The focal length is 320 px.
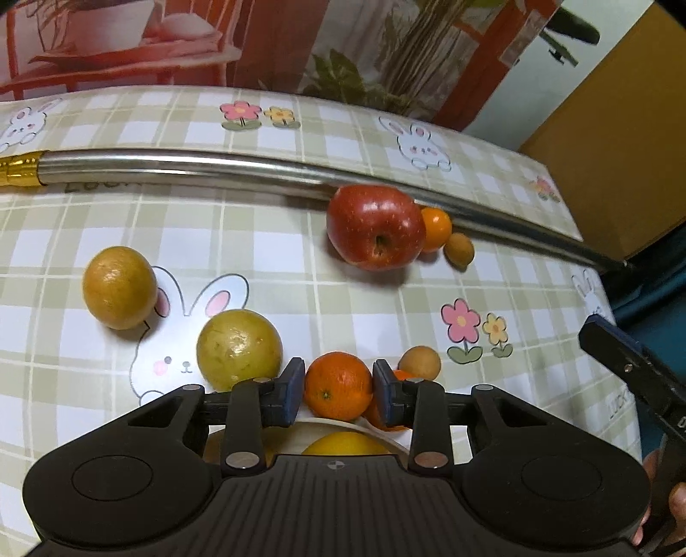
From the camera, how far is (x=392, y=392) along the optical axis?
104 mm

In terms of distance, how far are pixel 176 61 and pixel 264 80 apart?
0.15 meters

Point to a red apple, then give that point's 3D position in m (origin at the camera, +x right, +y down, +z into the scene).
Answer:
(375, 227), at (0.023, -0.035, 0.181)

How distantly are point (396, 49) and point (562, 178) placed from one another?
36.2 centimetres

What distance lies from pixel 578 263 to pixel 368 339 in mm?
355

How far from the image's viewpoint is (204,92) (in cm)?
25.9

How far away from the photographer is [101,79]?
306mm

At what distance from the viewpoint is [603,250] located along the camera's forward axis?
0.43 metres

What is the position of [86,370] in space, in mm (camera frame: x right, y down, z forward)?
(-136, 45, 131)

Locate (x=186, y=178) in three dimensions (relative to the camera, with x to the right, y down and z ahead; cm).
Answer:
(-10.0, -7.3, 18.8)

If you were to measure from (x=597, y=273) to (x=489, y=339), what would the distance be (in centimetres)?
31.5

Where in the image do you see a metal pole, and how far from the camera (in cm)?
(215, 165), 18.9 cm

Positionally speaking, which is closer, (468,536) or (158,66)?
(468,536)

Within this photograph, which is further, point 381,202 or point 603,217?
point 603,217

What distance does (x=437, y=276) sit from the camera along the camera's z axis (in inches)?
9.51

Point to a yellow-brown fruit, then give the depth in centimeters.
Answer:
(119, 287), 12.4 centimeters

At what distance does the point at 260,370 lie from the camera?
134mm

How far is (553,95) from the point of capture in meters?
0.72

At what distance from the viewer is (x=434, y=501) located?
0.05 metres

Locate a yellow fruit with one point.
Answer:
(345, 446)

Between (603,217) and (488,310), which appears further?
(603,217)

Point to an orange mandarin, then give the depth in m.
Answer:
(338, 386), 0.136 m

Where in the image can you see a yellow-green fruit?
(238, 349)
